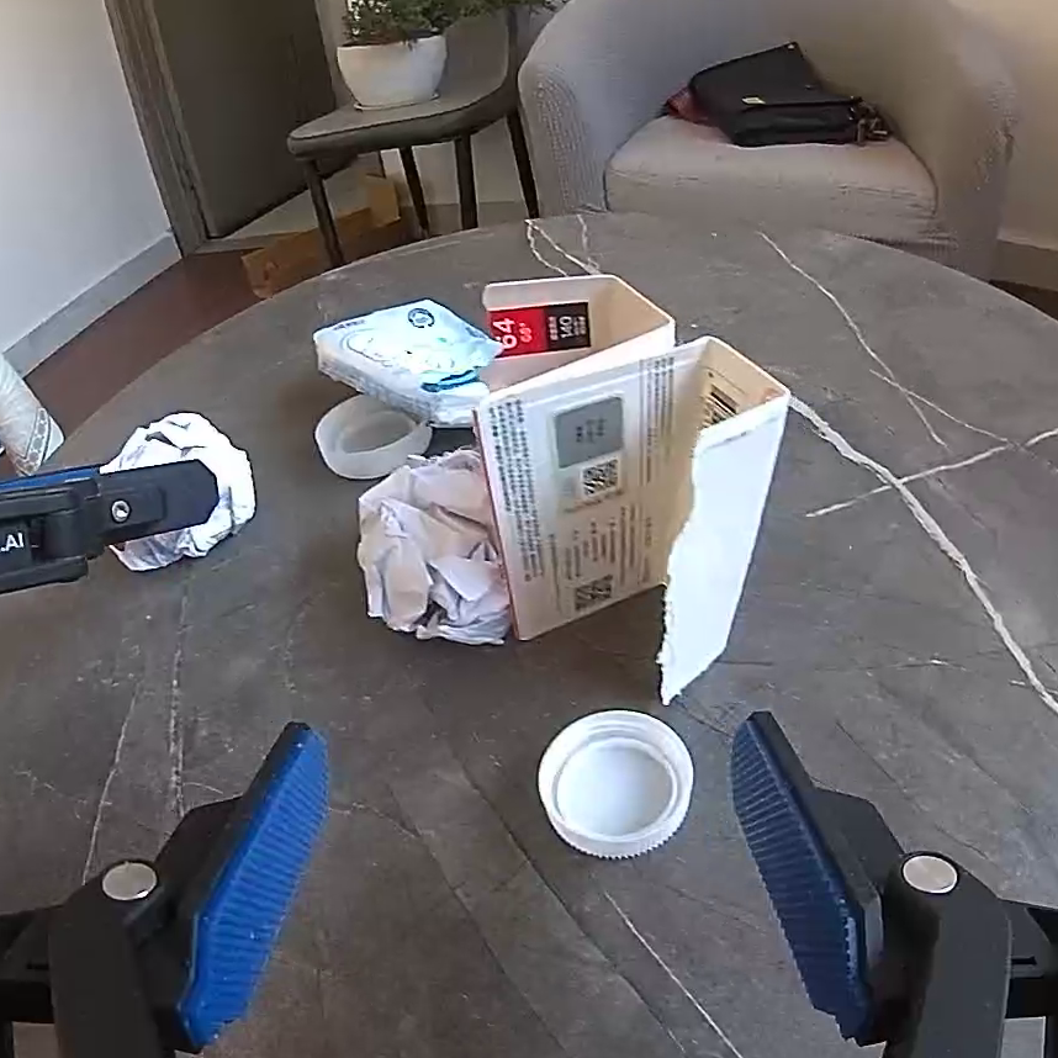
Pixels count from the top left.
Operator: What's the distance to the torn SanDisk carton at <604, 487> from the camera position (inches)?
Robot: 6.4 inches
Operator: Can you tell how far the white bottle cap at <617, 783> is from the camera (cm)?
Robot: 15.2 centimeters
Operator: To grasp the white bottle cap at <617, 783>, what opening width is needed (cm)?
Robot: 3.2 centimeters
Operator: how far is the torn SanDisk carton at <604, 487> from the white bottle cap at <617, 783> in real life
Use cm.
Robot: 6.3 centimeters
